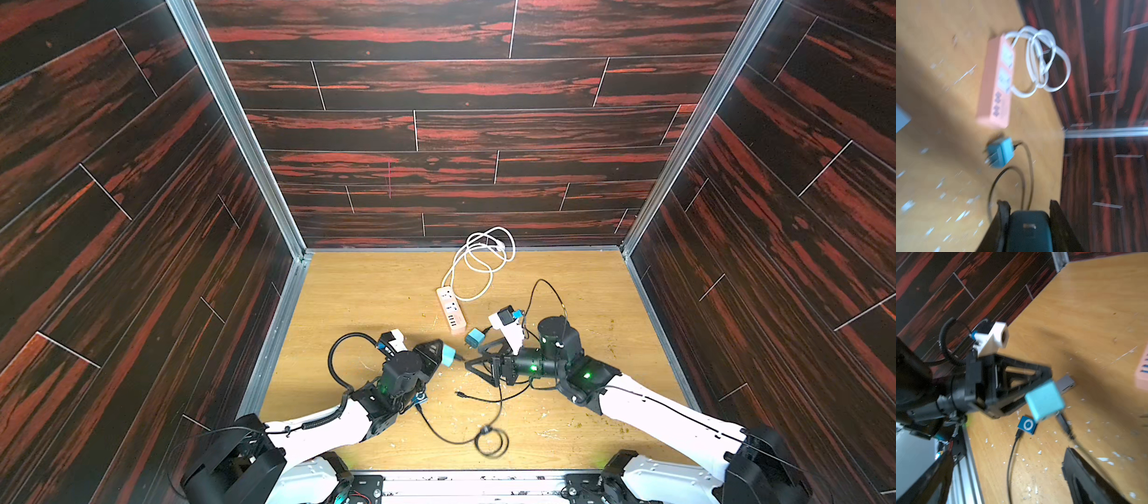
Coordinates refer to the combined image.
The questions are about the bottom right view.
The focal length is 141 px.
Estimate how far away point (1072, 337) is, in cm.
38.4
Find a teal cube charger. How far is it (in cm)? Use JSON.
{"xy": [1044, 400], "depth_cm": 14.6}
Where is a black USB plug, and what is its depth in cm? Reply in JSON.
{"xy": [1063, 424], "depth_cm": 28.2}
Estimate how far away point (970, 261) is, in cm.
53.4
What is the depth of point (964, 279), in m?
0.553
